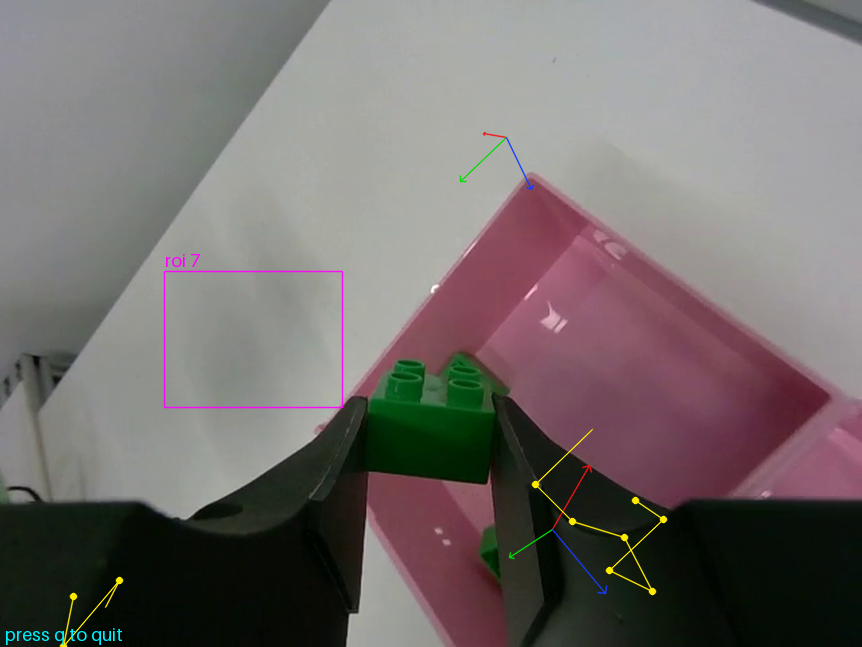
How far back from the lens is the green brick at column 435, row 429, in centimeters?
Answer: 12.7
